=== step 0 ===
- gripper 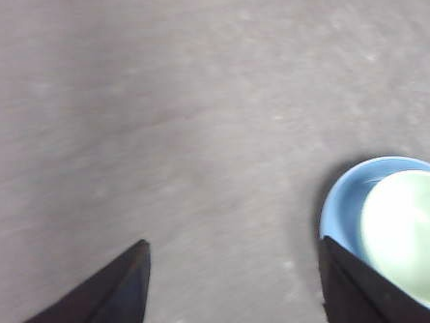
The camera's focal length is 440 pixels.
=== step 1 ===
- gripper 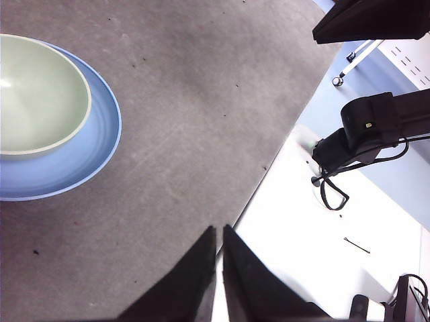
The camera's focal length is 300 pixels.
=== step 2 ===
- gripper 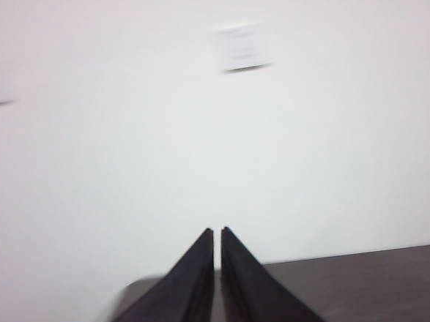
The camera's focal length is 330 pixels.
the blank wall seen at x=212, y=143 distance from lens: 731 millimeters
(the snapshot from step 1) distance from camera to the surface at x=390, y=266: 529 millimeters
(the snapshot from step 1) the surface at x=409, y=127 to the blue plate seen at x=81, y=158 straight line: 431 millimeters
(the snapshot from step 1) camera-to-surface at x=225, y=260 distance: 105 millimeters
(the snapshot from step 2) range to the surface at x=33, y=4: 668 millimeters
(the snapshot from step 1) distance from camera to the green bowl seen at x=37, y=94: 346 millimeters
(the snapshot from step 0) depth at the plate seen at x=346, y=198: 482 millimeters
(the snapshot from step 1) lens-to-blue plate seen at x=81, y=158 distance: 338 millimeters
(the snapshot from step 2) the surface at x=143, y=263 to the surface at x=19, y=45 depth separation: 105 millimeters
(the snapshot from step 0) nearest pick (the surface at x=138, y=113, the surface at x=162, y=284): The surface at x=162, y=284
